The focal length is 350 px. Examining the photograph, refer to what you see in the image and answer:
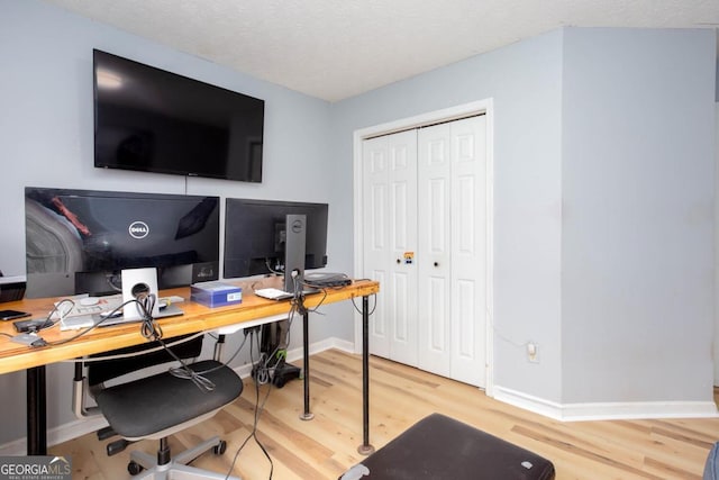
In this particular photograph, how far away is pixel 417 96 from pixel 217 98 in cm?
160

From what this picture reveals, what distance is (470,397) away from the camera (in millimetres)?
2607

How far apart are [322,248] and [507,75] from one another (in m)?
1.83

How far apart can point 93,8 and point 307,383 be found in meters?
2.60

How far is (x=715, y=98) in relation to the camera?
2.40 metres

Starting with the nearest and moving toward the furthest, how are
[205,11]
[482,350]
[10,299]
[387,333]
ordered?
[10,299], [205,11], [482,350], [387,333]

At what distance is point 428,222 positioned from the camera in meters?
3.03

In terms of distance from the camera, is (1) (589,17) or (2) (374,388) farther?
(2) (374,388)

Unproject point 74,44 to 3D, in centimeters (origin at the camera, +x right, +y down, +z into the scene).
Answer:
(-170, -117, 212)

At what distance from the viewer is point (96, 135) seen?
6.99 feet

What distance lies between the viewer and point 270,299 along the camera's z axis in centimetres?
157

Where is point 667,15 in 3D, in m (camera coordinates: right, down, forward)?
(1.85, -1.35, 2.13)

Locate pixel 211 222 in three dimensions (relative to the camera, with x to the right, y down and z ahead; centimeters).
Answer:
(-66, -8, 158)

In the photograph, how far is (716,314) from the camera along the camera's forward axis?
8.62ft

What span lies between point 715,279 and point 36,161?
4.31 meters

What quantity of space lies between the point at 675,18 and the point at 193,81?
3.13 meters

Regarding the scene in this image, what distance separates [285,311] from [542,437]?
1.71 m

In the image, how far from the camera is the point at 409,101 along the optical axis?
10.0 ft

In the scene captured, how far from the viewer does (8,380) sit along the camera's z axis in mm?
1908

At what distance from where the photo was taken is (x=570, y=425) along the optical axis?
2.22 meters

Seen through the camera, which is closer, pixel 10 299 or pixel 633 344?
pixel 10 299

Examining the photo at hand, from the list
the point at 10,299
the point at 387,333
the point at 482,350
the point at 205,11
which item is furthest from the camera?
the point at 387,333

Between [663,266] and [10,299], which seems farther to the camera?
[663,266]
